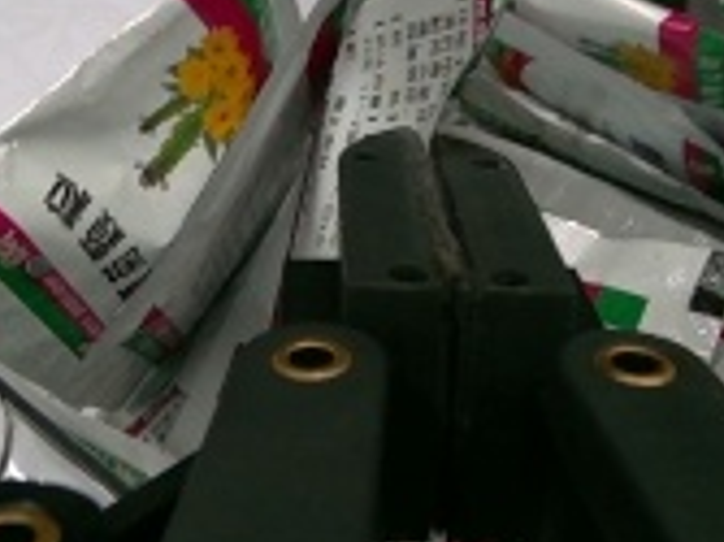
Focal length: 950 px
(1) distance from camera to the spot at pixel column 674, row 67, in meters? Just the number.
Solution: 0.174
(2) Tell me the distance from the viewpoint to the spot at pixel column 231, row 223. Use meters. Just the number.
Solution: 0.143
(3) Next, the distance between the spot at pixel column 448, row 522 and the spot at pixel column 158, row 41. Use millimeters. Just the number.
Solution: 85
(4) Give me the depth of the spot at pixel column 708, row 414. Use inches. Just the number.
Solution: 2.7
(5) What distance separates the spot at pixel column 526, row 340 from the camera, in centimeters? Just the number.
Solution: 8.2
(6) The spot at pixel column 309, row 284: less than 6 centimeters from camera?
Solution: no
